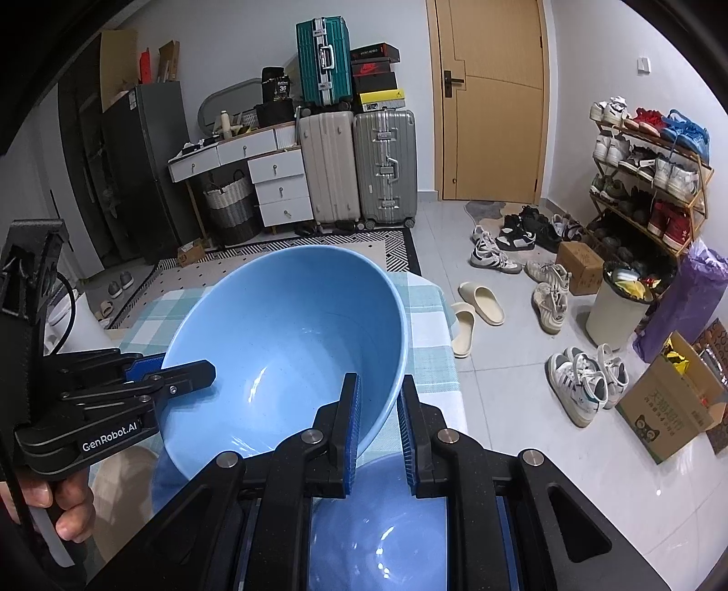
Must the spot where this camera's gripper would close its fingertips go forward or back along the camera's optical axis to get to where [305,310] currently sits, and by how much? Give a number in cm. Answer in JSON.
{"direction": "forward", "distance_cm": 9.1}

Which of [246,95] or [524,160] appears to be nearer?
[246,95]

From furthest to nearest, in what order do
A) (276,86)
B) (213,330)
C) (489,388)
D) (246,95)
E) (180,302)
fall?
1. (246,95)
2. (276,86)
3. (489,388)
4. (180,302)
5. (213,330)

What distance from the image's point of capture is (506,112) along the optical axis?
181.3cm

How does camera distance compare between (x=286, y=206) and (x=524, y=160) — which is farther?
(x=524, y=160)

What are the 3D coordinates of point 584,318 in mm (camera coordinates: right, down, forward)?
(1037, 28, 1111)

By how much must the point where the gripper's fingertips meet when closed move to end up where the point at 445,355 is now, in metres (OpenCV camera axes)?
(0.104, 0.029, 0.291)

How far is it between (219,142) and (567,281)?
2299 mm

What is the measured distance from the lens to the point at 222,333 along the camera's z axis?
0.647ft

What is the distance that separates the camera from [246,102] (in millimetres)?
1606

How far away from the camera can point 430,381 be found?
0.39 metres

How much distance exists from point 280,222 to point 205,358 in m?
1.92

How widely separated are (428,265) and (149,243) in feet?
8.12

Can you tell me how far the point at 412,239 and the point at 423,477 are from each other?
1.79 meters

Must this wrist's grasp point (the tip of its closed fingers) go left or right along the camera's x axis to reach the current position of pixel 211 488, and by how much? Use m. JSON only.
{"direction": "left", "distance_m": 0.044}

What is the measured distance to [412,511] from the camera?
0.22 meters

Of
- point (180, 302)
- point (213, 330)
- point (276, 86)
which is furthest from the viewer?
point (276, 86)

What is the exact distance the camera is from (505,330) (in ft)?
3.67

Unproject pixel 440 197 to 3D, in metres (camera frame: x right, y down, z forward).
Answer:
(0.582, -1.073, 2.373)

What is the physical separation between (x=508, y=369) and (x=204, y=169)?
223.4 cm

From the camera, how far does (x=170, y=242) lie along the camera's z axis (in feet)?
6.12

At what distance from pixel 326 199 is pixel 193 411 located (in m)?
1.82

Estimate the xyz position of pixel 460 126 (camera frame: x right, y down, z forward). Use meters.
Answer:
(0.715, -1.621, 1.938)

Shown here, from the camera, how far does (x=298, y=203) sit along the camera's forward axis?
178.4 centimetres

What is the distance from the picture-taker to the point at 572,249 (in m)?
1.24

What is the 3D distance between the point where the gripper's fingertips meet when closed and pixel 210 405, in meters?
0.13
